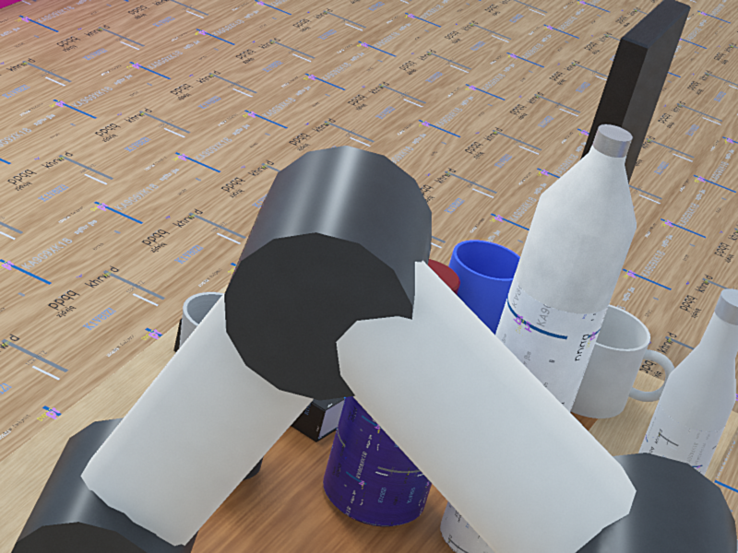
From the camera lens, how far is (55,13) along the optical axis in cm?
394.8

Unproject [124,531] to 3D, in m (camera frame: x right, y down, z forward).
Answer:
(-0.146, 0.152, 0.967)

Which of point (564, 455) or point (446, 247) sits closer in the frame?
point (564, 455)

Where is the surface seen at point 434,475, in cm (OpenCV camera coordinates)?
(3.5, 10.6, 86.3)

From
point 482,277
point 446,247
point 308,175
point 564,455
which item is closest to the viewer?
point 564,455

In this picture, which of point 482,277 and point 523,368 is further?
point 482,277

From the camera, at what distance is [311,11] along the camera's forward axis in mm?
4351

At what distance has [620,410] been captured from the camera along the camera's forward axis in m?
1.581

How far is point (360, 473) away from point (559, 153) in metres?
2.688

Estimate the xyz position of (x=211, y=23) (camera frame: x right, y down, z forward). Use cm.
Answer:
(-40.1, -64.5, 412.0)

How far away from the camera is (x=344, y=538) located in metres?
1.324

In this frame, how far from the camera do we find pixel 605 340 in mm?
1616

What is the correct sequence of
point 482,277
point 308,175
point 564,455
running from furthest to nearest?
1. point 482,277
2. point 308,175
3. point 564,455

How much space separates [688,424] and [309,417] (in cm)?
32.8

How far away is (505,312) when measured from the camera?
1458mm

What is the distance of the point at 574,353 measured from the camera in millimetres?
1439

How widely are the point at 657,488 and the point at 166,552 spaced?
316 mm

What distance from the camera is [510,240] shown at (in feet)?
11.400

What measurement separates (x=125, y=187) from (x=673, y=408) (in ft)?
6.787

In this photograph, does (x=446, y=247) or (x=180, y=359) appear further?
(x=446, y=247)

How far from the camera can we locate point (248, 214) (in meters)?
3.304

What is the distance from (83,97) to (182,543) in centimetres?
269.1

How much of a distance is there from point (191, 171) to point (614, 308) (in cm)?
192.6
